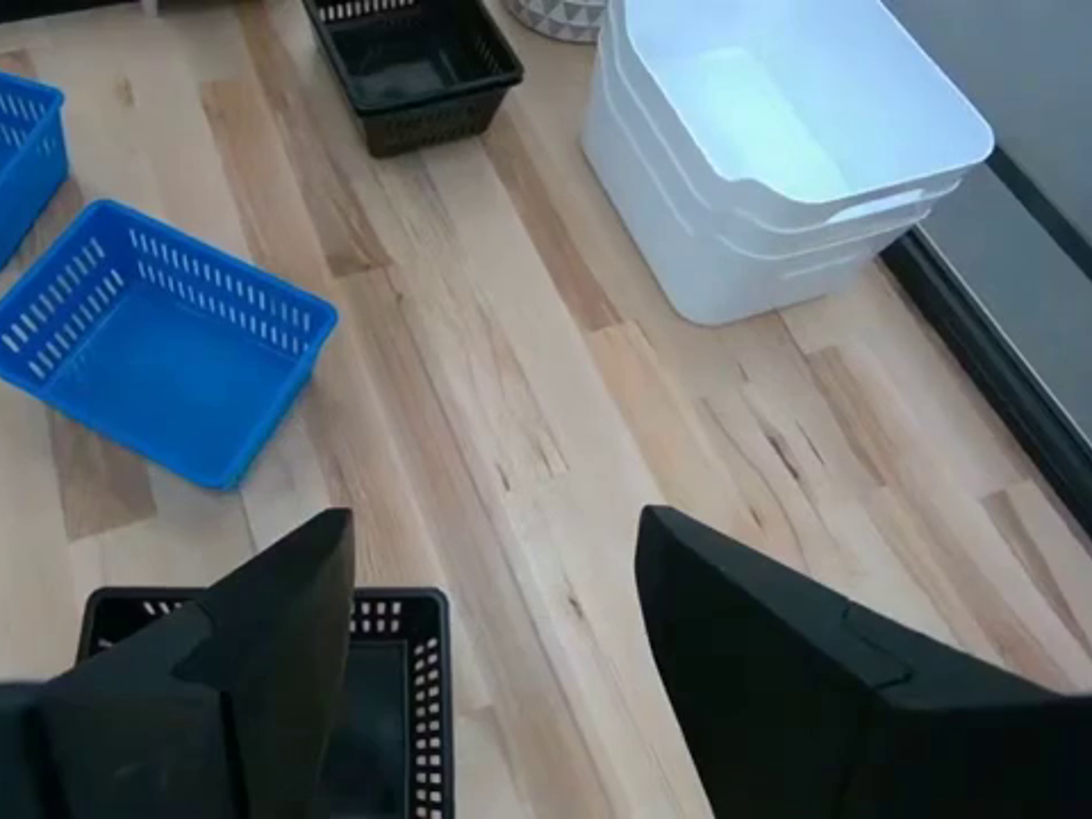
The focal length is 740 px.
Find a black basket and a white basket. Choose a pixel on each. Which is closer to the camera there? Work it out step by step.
Black basket: at (424, 60), depth ≈ 55.4 cm
White basket: at (822, 133), depth ≈ 47.1 cm
Depths: 47.1 < 55.4
Closer to the camera: white basket
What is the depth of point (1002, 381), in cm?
45.3
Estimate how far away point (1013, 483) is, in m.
0.436
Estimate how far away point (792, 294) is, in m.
0.461
